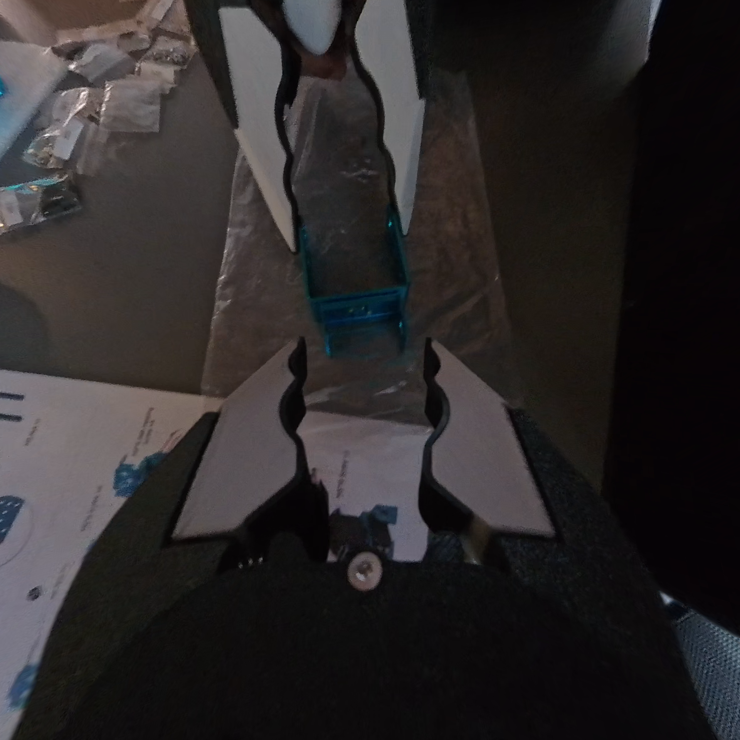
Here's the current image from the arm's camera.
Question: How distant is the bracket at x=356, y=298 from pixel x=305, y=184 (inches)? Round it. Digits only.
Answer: 4

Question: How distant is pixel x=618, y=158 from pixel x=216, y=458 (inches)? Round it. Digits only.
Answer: 12

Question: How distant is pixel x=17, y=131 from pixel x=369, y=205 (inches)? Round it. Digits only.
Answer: 11

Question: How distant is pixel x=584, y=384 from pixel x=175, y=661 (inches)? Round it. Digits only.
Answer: 8

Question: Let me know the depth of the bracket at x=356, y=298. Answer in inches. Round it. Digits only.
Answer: 6

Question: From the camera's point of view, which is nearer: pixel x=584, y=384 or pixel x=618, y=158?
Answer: pixel x=584, y=384

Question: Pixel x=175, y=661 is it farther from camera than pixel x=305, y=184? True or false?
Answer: false

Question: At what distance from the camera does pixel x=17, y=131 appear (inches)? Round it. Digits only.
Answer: 9

